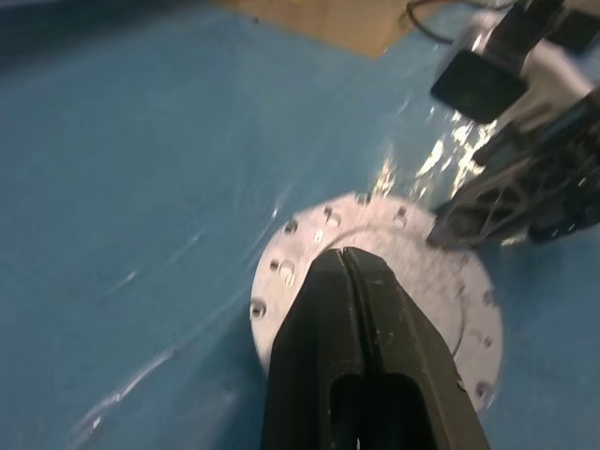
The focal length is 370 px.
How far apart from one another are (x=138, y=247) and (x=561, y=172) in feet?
0.642

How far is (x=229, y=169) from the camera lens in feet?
0.761

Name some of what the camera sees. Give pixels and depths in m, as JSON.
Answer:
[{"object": "silver lid", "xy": [421, 271], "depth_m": 0.156}]

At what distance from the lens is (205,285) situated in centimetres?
17.4

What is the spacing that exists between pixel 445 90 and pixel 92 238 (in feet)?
0.664

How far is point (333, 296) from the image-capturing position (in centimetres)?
7.2

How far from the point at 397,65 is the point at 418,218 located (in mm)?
271

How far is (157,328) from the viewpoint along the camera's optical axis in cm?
15.7

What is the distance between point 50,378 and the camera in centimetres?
13.8

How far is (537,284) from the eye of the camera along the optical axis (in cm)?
19.8

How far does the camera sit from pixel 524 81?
0.179 m

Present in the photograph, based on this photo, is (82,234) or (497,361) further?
(82,234)

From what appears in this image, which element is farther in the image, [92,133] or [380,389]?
[92,133]

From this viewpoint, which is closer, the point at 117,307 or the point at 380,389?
the point at 380,389

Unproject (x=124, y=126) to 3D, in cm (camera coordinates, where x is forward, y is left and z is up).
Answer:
(25.0, 12.2, 7.0)

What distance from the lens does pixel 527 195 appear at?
0.153m

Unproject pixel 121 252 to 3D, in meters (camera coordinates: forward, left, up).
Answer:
(0.181, 0.090, -0.012)

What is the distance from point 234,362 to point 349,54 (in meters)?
0.339
